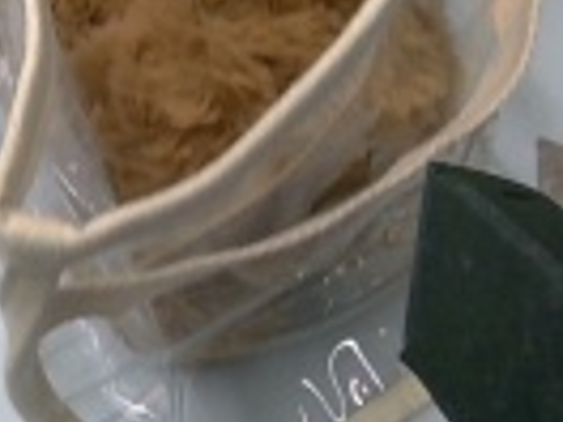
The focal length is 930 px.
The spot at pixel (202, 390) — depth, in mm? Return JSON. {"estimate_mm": 336}
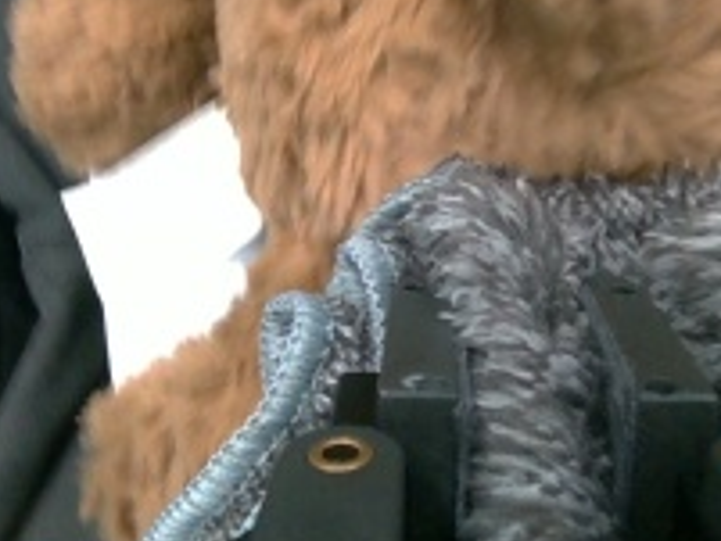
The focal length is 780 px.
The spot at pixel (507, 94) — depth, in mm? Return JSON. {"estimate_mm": 155}
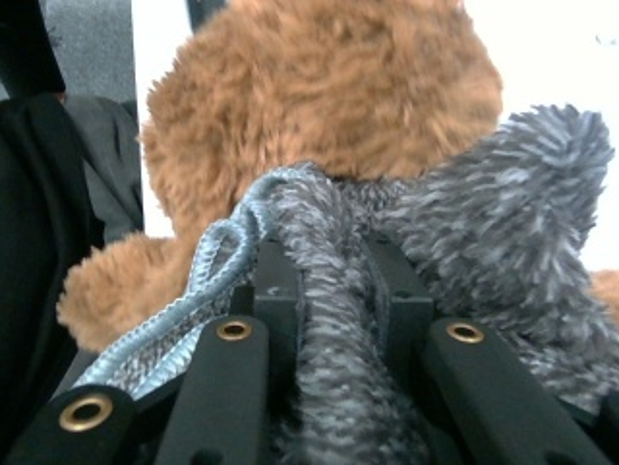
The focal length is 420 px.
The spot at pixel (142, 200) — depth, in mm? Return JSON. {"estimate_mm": 338}
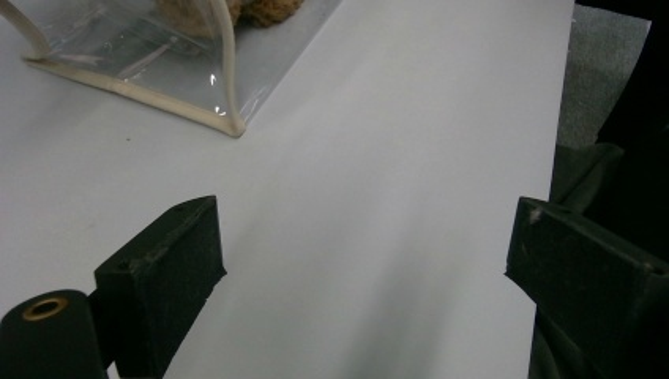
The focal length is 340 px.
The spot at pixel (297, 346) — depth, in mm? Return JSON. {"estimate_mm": 177}
